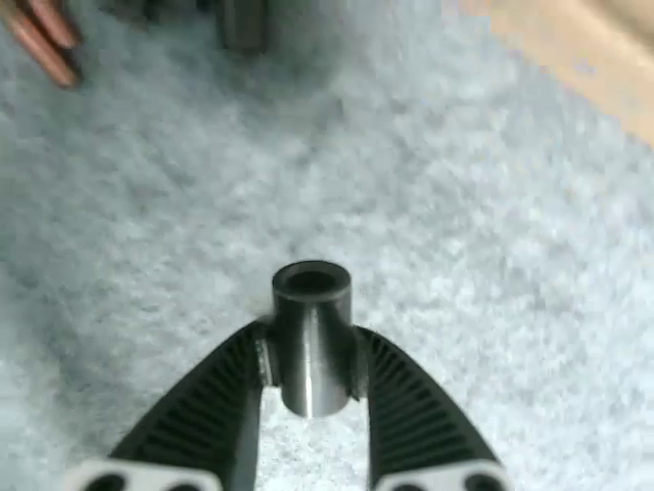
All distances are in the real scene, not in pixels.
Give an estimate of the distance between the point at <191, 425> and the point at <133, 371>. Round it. I get 14 centimeters.
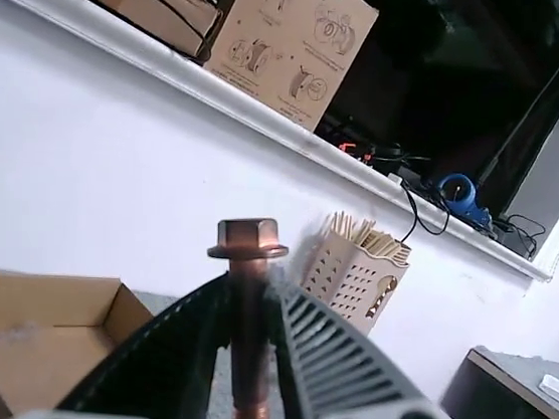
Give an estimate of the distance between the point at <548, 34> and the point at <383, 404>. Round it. I get 133 centimeters.
